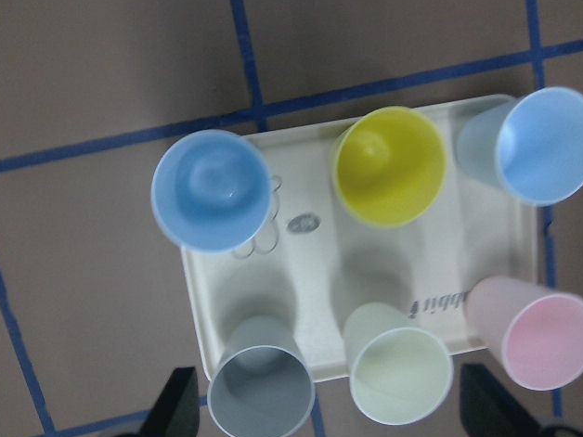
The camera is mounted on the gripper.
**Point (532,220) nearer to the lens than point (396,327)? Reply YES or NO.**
NO

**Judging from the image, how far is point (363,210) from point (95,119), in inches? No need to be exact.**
9

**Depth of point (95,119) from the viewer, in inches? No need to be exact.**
14

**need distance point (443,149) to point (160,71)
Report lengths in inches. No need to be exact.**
9

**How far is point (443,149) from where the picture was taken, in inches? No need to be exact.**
11

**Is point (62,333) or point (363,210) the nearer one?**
point (363,210)

